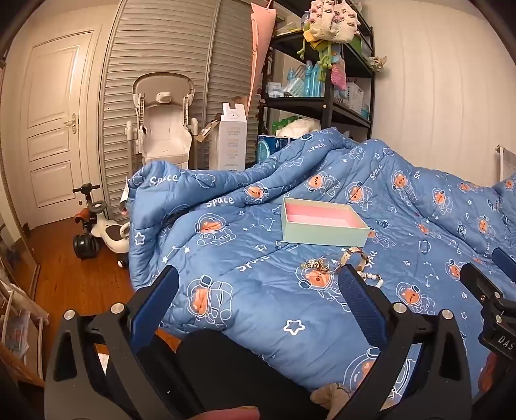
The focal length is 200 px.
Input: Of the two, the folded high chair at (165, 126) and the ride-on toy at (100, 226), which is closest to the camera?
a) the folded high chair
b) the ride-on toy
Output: b)
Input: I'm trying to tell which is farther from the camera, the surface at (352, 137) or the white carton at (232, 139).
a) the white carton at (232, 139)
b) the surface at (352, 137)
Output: b)
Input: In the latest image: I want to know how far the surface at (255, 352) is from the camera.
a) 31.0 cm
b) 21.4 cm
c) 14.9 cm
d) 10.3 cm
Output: b)
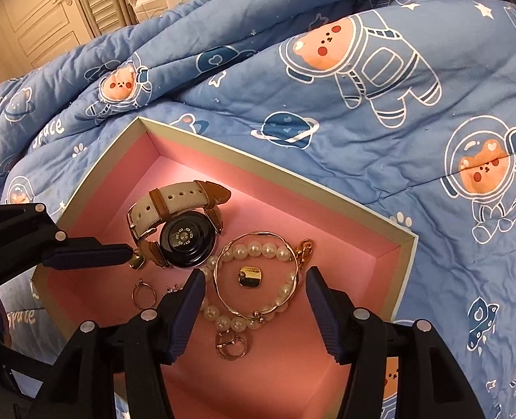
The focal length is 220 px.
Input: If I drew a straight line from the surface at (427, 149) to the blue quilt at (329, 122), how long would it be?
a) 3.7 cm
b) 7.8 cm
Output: b)
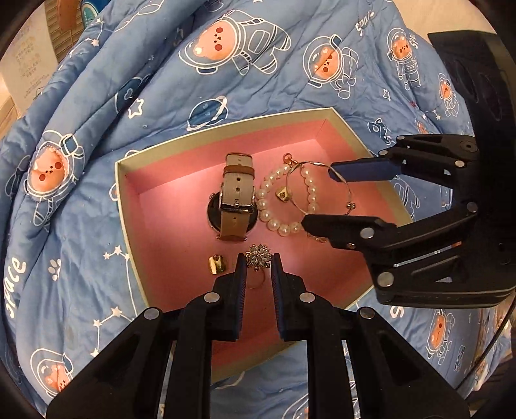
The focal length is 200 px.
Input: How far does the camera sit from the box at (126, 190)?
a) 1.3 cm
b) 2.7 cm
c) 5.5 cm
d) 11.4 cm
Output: d)
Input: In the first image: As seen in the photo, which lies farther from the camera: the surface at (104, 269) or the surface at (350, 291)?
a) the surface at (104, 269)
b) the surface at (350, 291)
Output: a)
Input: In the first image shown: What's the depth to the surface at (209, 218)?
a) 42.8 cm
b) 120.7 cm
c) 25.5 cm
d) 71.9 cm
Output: a)
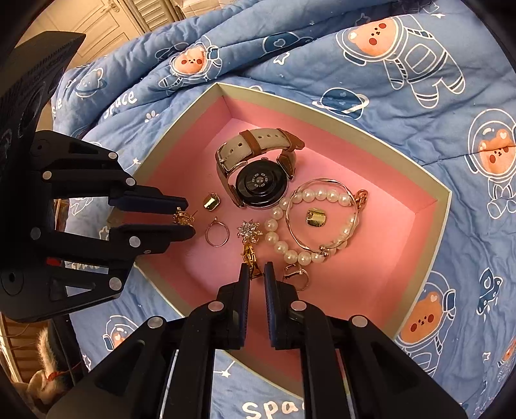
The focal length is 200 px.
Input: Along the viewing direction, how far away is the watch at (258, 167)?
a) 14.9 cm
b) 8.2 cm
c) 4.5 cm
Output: a)
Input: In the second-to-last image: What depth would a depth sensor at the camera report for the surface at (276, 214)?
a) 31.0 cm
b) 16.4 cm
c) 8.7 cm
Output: b)
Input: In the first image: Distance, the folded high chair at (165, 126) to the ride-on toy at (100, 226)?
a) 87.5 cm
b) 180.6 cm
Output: a)
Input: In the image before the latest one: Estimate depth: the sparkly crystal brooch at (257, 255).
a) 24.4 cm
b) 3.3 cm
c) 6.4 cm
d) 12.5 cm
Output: d)
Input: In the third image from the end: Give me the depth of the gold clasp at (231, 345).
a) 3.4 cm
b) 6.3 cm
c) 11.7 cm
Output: c)
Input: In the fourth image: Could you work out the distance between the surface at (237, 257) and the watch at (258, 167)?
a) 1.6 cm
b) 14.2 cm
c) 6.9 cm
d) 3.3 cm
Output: c)
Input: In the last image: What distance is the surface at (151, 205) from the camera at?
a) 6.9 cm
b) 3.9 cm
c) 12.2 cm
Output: c)
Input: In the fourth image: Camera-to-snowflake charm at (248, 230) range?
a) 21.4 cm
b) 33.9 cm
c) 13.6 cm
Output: c)
